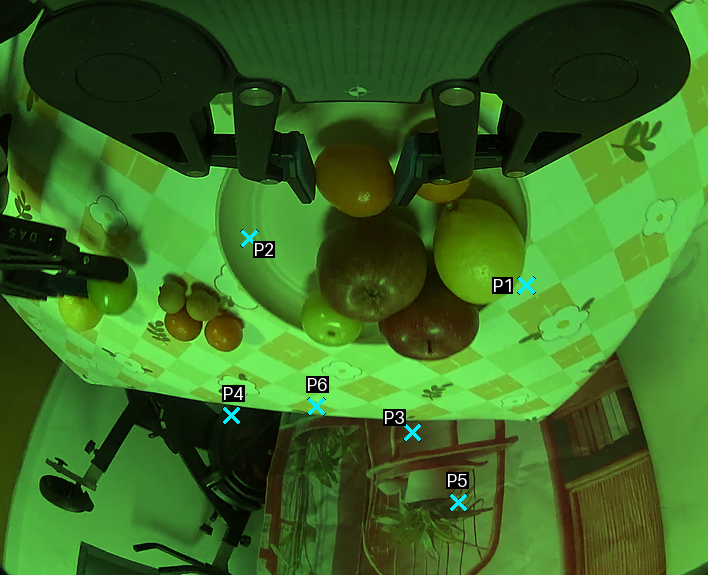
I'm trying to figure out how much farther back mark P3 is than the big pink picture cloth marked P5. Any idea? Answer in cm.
22
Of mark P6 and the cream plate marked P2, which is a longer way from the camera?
mark P6
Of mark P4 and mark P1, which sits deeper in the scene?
mark P4
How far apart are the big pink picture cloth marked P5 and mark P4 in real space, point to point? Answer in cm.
99
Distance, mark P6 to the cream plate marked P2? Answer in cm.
30
